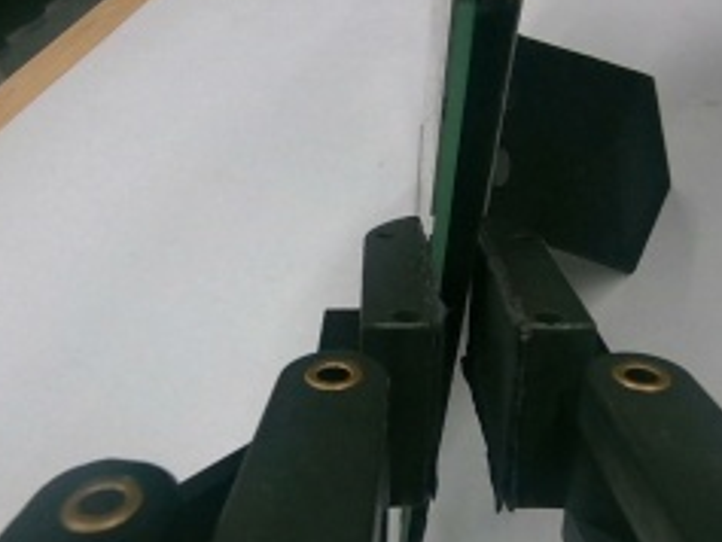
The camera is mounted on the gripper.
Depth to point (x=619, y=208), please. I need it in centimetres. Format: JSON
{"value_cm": 21.9}
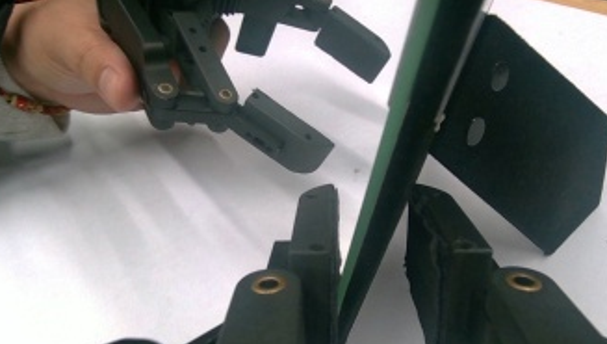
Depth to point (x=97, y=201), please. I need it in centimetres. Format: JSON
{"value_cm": 24.3}
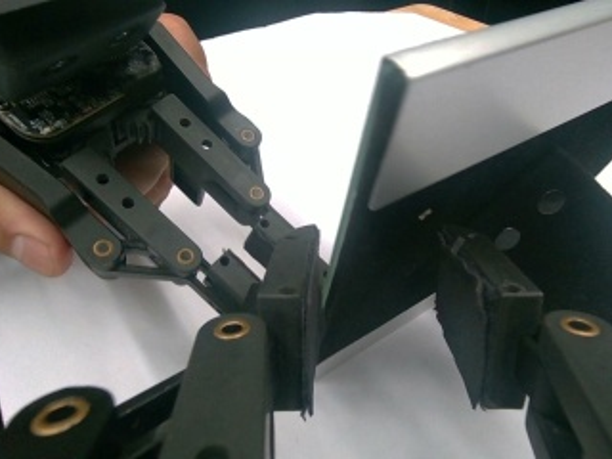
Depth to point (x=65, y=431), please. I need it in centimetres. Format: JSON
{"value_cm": 5.4}
